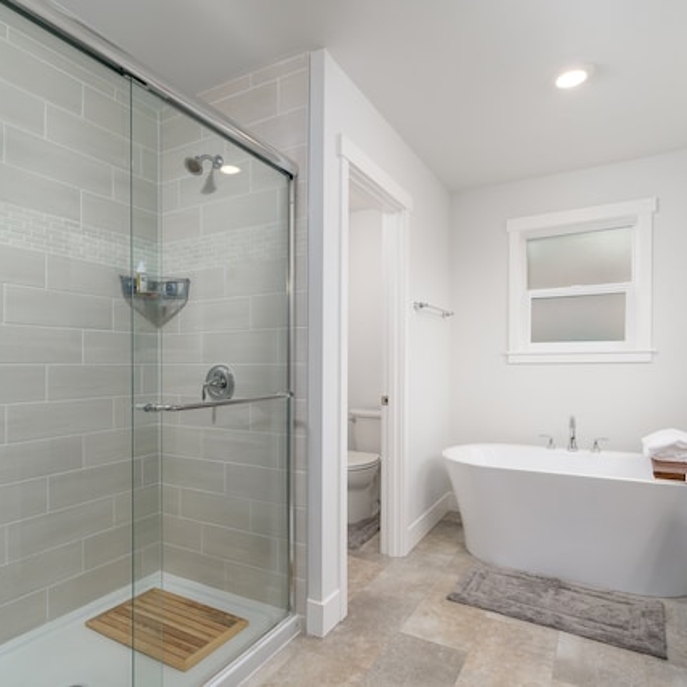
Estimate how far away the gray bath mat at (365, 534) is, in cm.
310.7
